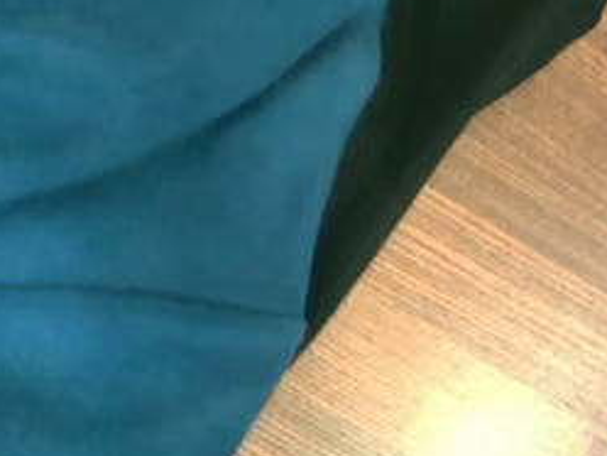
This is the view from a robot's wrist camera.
**Say the depth of the spot at column 527, row 231.**
28.9 cm

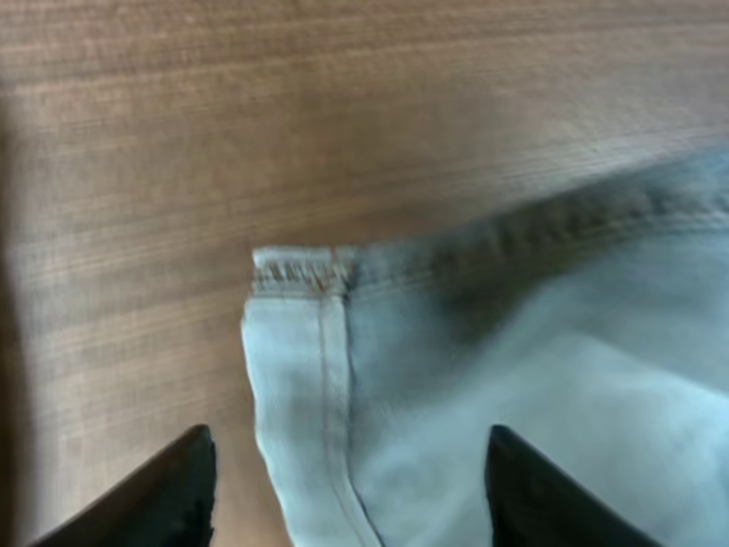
**Say the depth of the spot at column 44, row 170.**
13.3 cm

